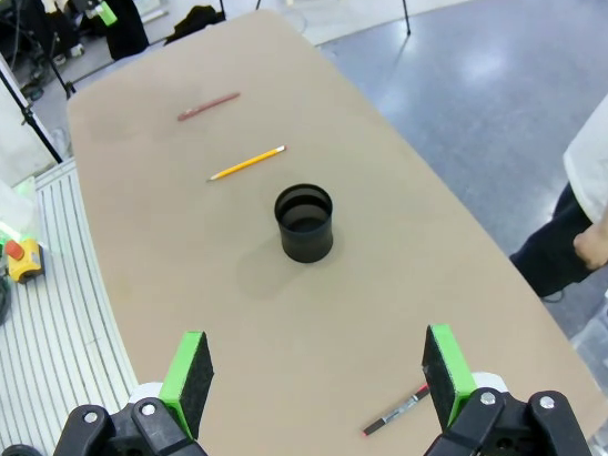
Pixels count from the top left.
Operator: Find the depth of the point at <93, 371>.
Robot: Its depth is about 27.2 inches.
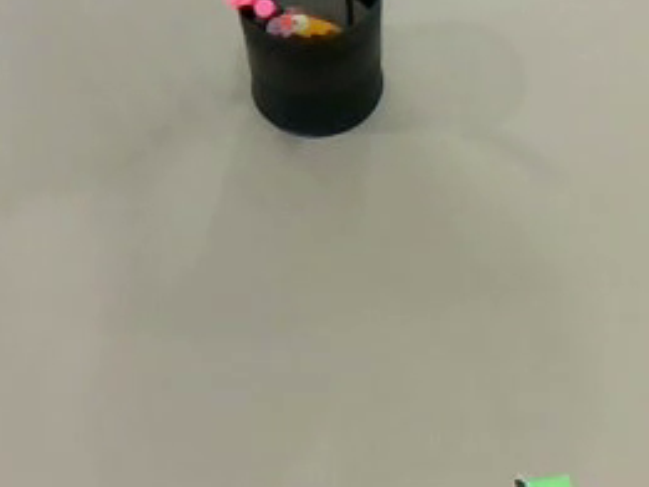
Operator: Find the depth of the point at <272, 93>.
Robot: Its depth is about 20.3 inches.
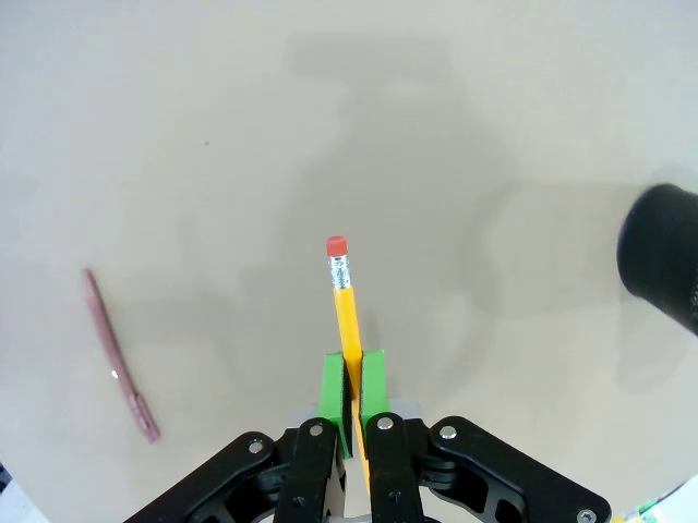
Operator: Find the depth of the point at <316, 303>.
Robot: Its depth is about 8.8 inches.
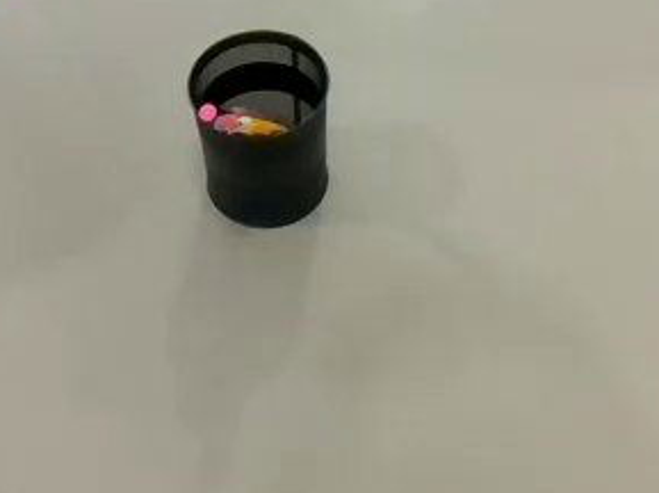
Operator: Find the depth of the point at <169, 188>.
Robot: Its depth is about 22.0 inches.
